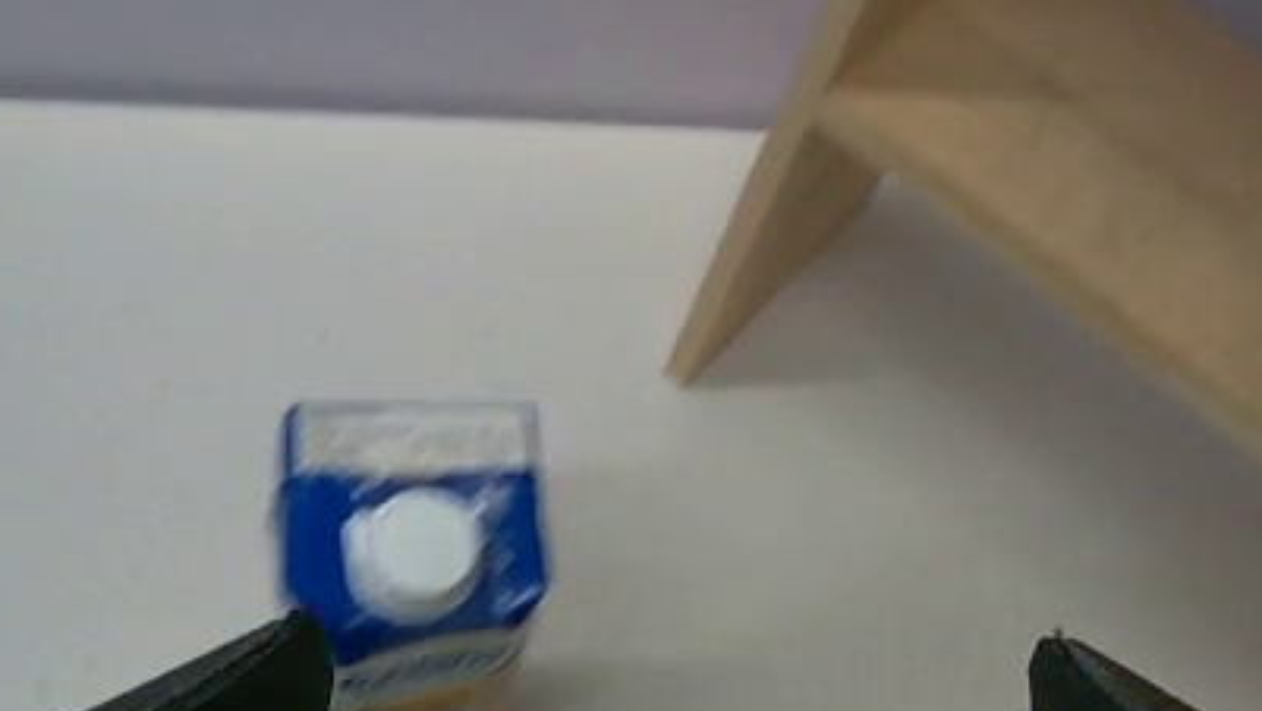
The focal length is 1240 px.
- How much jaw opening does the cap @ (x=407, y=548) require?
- 3.6 cm.
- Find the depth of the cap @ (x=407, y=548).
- 31.4 cm.
